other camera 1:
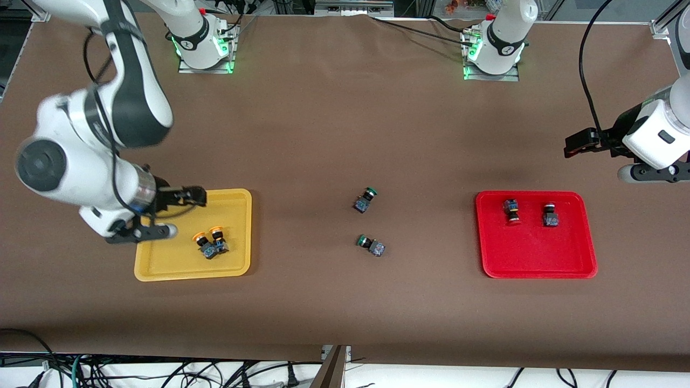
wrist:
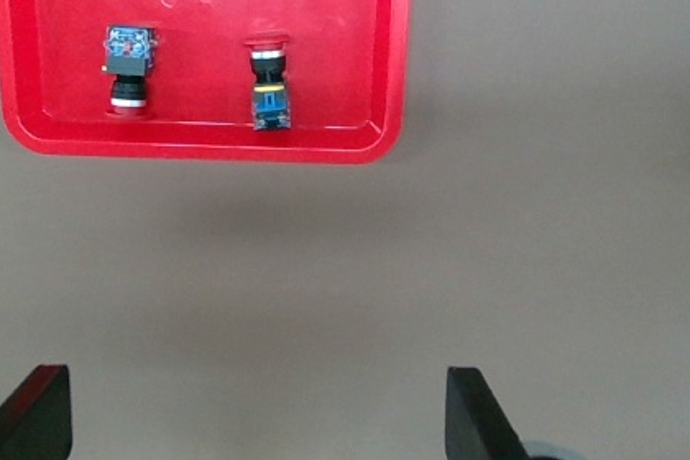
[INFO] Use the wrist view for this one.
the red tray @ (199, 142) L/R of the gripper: left
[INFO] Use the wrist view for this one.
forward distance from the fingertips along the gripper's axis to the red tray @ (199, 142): 0.377 meters
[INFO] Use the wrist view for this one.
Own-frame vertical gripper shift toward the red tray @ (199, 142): up
